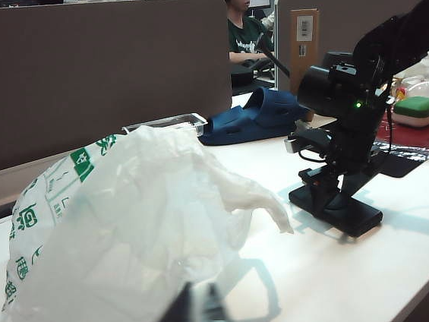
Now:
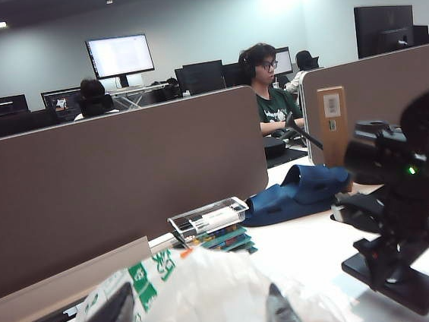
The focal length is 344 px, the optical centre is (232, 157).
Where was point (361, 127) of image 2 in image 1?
[329, 57]
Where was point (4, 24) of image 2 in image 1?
out of view
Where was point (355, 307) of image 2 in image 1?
[298, 215]
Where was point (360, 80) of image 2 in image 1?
[336, 10]
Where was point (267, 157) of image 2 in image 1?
[233, 82]
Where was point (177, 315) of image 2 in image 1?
[116, 187]
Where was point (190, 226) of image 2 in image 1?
hidden
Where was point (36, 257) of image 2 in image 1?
out of view
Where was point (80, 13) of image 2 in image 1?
out of view
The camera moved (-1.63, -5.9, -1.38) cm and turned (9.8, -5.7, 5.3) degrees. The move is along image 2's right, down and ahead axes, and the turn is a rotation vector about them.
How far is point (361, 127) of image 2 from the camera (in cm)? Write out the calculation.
Match in image 1: (329, 57)
Lens distortion: small
Without the rotation = (329, 57) rotated by (-9.8, 5.7, -5.3) degrees = (356, 106)
Shift in y = 106 − 127 = -21 px
Pixels from centre = 106 − 157 = -51 px
Depth = (focal length × move down − pixels from centre × move ahead) / shift = (344 × (-5.9) − (-51) × (-1.38)) / (-21) = (-2029.6 − 70.38) / (-21) = -2099.98 / (-21) = 100.0 cm
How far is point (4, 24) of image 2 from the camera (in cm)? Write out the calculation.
Match in image 1: out of view, so can't triangulate
Depth ≈ 443.4 cm
